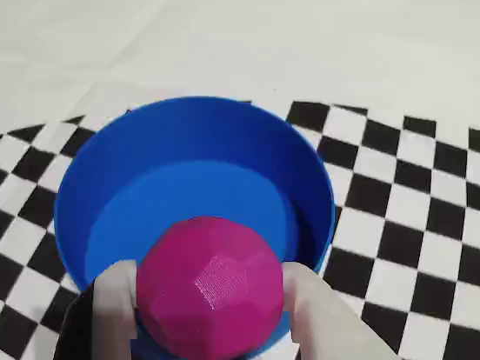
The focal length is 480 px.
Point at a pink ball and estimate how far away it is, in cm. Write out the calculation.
Pixel: (210, 277)
Edge pixels: (137, 290), (282, 290)
Size in the image = 282 - 137 = 145 px
Actual size: about 3.6 cm
Depth = focal length * actual size / size in the image = 480 * 3.6 / 145 = 11.9 cm
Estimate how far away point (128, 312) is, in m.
0.107
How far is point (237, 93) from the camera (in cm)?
25.3
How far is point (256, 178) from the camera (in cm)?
21.9
